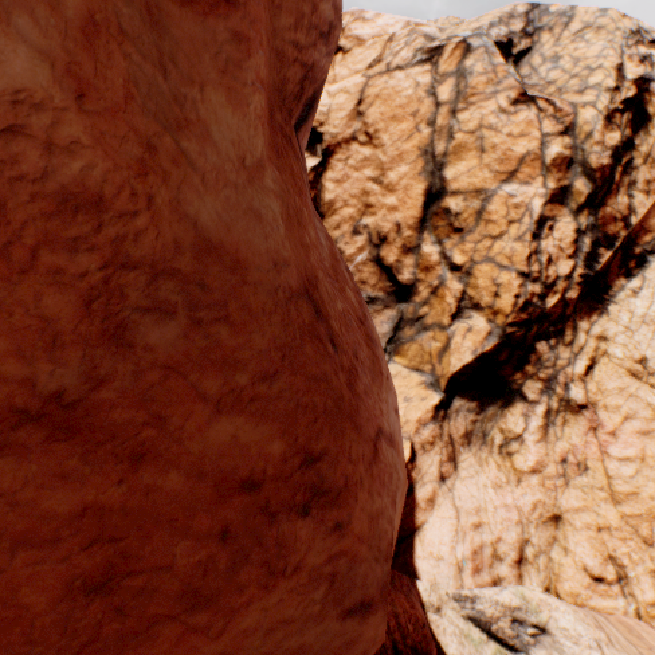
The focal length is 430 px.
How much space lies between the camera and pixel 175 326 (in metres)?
1.64

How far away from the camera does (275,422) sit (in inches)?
80.0

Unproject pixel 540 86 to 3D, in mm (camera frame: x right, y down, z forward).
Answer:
(8982, -10309, 18393)

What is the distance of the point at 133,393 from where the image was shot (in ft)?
5.00

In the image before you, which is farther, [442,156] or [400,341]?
[400,341]

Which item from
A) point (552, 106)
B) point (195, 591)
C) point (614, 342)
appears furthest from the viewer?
point (614, 342)

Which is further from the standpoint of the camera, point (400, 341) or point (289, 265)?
point (400, 341)

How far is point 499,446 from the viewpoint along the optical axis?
18.8 meters

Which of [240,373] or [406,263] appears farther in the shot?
[406,263]

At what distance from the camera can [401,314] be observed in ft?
65.6

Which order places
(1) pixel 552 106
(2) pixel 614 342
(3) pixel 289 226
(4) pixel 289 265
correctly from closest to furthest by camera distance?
1. (4) pixel 289 265
2. (3) pixel 289 226
3. (1) pixel 552 106
4. (2) pixel 614 342

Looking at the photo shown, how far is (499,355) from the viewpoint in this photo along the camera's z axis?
18.2 m

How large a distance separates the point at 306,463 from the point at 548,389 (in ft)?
60.7

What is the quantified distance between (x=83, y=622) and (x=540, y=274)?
60.7 ft

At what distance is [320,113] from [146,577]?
2200cm

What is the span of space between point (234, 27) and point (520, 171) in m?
18.1

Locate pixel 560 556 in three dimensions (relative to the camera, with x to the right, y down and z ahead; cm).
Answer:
(828, 816, 1690)

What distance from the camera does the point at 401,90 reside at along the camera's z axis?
1907 centimetres

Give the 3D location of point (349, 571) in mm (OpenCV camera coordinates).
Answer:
(109, 1350, 2526)

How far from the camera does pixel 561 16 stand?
1858cm

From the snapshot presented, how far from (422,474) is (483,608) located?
4319 millimetres

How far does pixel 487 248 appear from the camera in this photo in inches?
699

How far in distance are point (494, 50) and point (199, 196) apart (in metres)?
20.9
